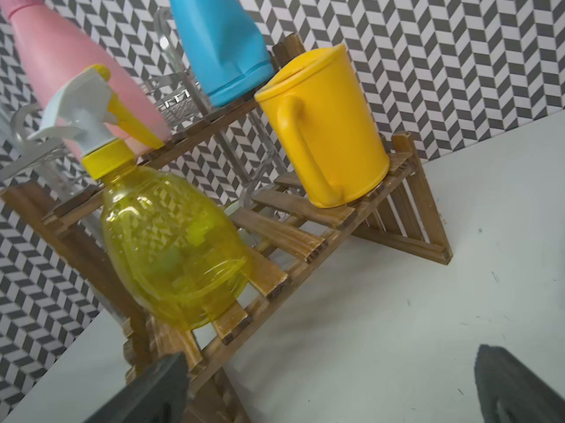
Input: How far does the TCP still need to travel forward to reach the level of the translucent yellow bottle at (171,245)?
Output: 4.4 inches
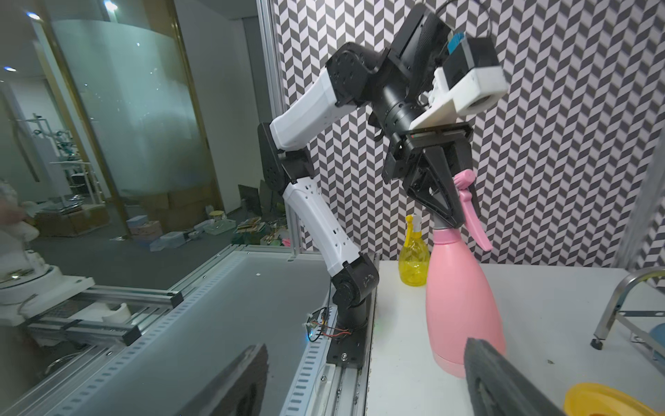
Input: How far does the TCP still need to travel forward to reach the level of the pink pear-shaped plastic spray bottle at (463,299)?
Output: 4.8 inches
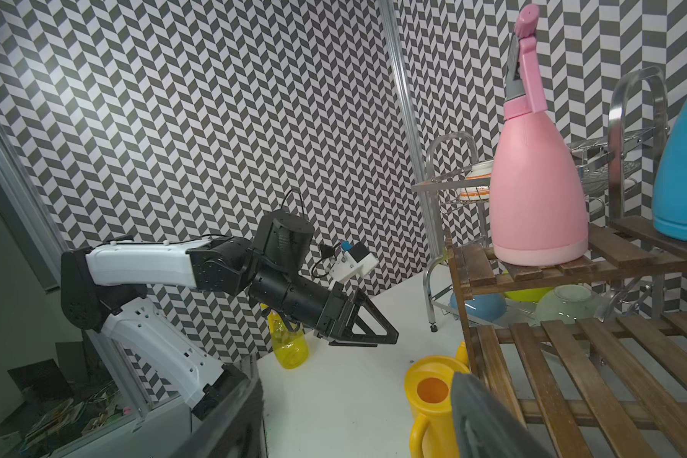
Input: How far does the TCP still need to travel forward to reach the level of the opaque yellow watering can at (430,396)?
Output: 6.3 inches
